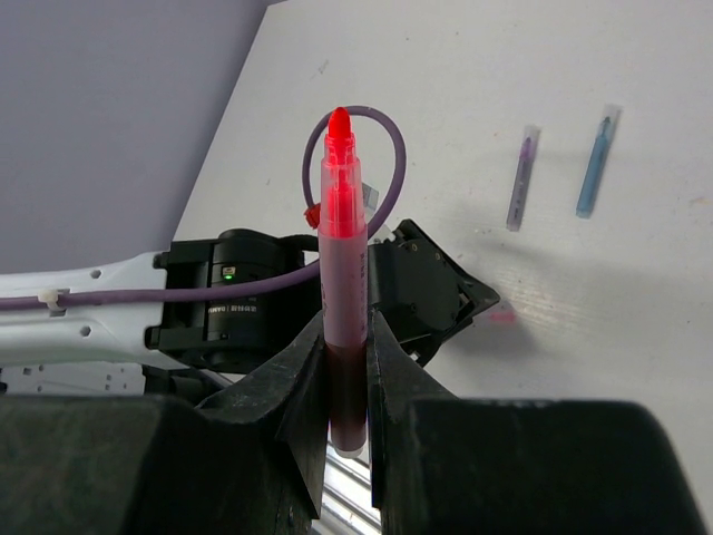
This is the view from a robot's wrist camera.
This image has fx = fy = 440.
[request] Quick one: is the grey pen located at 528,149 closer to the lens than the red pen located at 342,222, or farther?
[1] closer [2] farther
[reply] 2
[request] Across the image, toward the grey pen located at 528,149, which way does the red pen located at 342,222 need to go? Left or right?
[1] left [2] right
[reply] 2
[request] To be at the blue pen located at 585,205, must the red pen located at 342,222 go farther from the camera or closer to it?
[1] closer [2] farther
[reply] 2
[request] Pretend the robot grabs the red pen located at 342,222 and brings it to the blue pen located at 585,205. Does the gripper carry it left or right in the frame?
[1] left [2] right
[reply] 2
